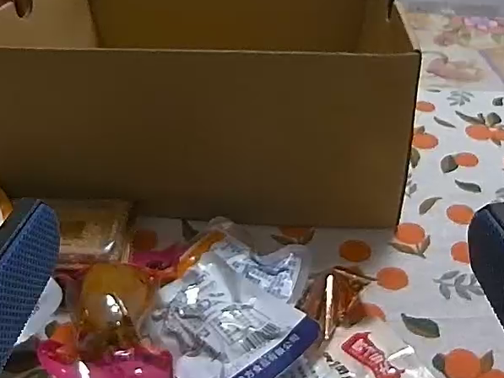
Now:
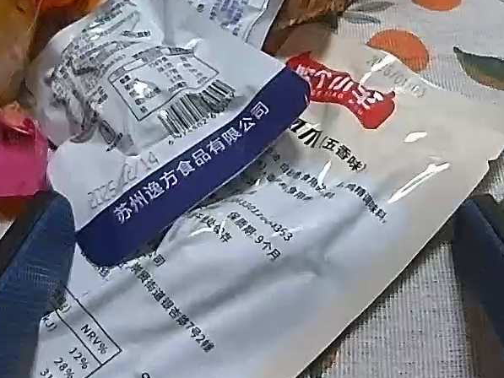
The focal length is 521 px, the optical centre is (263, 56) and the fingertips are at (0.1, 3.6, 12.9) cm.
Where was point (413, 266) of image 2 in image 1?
out of view
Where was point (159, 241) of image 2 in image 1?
out of view
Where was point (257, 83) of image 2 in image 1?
[291, 324]
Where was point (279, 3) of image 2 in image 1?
[299, 291]
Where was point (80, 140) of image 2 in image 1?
[192, 355]
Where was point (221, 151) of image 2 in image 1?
[276, 359]
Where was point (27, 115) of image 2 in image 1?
[154, 343]
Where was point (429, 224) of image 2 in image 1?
out of view
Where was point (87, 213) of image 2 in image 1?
out of view
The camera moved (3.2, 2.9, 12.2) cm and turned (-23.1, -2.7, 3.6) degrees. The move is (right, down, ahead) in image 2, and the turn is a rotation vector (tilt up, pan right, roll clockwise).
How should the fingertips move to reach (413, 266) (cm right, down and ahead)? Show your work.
Match in image 1: out of view, so can't triangulate
Depth ≈ 11.3 cm
Right of the camera ≈ 3.6 cm
Down from the camera ≈ 5.0 cm
Offset = (right, down, depth) - fingertips = (3.6, 5.0, 11.3) - (0.1, 3.6, 12.9) = (3.5, 1.4, -1.6) cm
Is that point where the fingertips would close? maybe
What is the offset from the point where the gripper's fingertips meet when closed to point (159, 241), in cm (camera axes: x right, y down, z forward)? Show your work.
Match in image 1: out of view, so can't triangulate
Depth ≈ 10.9 cm
Right of the camera ≈ -2.3 cm
Down from the camera ≈ 4.1 cm
Offset = (right, down, depth) - fingertips = (-2.3, 4.1, 10.9) - (0.1, 3.6, 12.9) = (-2.4, 0.5, -2.0) cm
Is that point where the fingertips would close? maybe
